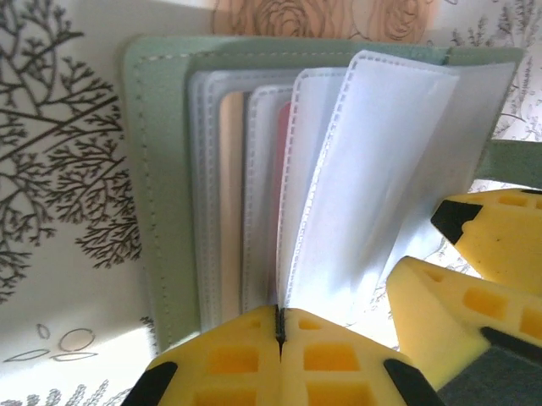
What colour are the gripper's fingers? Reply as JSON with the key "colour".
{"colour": "yellow"}
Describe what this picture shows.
An open green card holder with clear plastic sleeves, some holding cards, lies on a surface printed with plant designs, with yellow gripper fingers at the bottom and right.
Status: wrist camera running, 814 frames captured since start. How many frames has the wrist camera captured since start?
814 frames
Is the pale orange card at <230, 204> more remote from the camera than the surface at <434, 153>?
no
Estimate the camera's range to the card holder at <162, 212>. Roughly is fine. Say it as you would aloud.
seventy-five millimetres
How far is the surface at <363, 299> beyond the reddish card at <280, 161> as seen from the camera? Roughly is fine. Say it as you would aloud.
seventy-five millimetres
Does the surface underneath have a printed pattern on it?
Yes, it does.
